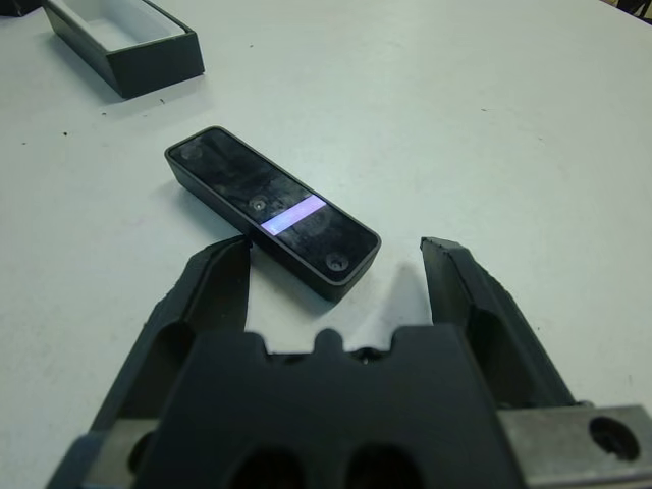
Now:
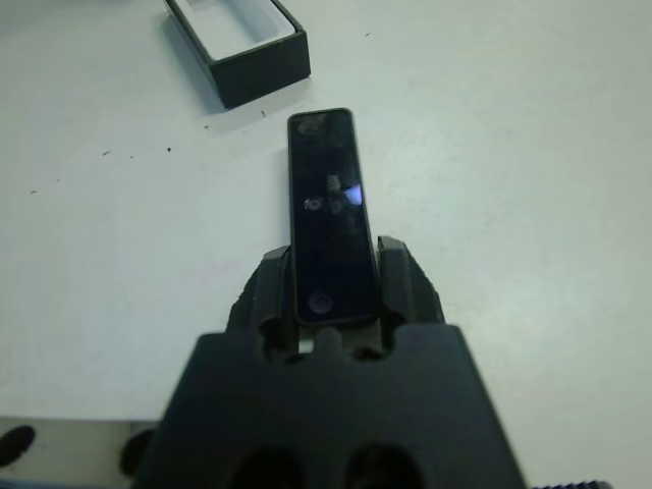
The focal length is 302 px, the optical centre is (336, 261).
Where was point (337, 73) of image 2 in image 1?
[230, 70]
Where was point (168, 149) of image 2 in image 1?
[64, 133]
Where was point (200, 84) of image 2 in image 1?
[93, 81]
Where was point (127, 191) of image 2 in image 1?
[20, 173]
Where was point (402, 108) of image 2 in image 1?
[292, 93]
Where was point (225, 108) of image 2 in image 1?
[123, 98]
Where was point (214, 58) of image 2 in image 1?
[109, 49]
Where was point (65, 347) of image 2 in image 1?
out of view
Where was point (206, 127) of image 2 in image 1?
[103, 114]
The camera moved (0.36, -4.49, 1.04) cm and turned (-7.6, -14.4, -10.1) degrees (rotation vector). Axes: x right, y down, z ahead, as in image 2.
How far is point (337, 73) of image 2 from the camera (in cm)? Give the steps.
Same point in image 1: (230, 70)
Lens distortion: small
With the camera's turn undone = (230, 70) rotated by (7.6, 14.4, 10.1) degrees = (343, 8)
Shift in y = 8 - 73 = -65 px
Pixels from centre = 8 - 261 = -253 px
Depth = (focal length × move down - pixels from centre × move ahead) / shift = (302 × (-4.49) - (-253) × 1.04) / (-65) = (-1355.98 - (-263.12)) / (-65) = -1092.86 / (-65) = 16.8 cm
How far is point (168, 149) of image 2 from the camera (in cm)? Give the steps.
Same point in image 1: (64, 133)
Lens distortion: small
With the camera's turn undone = (64, 133) rotated by (7.6, 14.4, 10.1) degrees = (190, 72)
Shift in y = 72 - 149 = -77 px
Pixels from centre = 72 - 261 = -189 px
Depth = (focal length × move down - pixels from centre × move ahead) / shift = (302 × (-4.49) - (-189) × 1.04) / (-77) = (-1355.98 - (-196.56)) / (-77) = -1159.42 / (-77) = 15.1 cm
